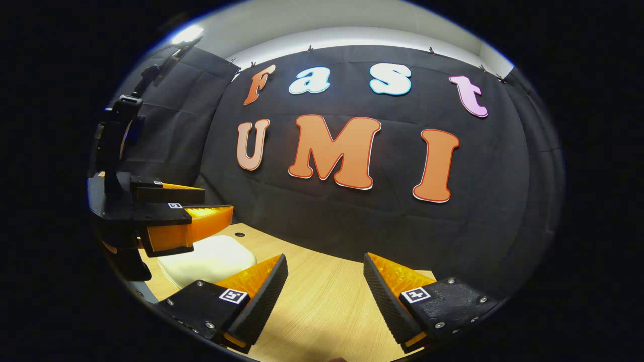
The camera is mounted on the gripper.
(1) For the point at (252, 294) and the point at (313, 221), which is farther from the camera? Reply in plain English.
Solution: The farther one is the point at (313, 221).
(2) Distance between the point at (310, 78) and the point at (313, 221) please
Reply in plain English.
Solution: Somewhere around 81.3 cm.
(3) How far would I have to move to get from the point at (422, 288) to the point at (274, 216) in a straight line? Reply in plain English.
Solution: Roughly 80.4 cm in a straight line.
